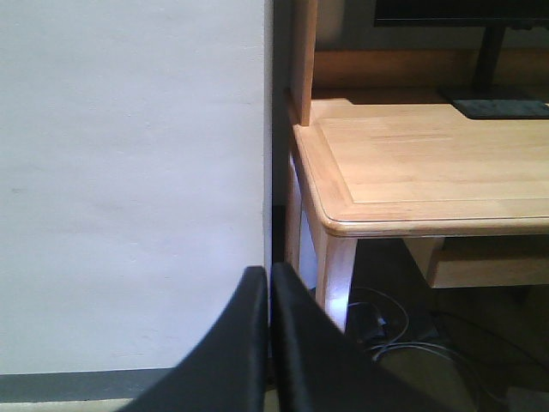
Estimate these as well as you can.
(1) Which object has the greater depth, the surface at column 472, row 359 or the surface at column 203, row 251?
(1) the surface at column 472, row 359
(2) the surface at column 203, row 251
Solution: 1
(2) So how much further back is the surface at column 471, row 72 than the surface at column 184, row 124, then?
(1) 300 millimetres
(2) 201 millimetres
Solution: 2
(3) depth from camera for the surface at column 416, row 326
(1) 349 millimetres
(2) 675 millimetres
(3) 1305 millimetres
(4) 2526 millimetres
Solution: 3
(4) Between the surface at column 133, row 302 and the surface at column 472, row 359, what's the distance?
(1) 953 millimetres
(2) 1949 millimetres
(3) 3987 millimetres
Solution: 1
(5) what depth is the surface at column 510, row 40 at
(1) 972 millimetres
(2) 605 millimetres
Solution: 1
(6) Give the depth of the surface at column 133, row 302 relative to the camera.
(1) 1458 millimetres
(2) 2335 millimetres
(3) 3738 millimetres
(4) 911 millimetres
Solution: 4
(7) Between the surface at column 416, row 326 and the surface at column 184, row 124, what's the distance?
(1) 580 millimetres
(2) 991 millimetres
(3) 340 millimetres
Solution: 2
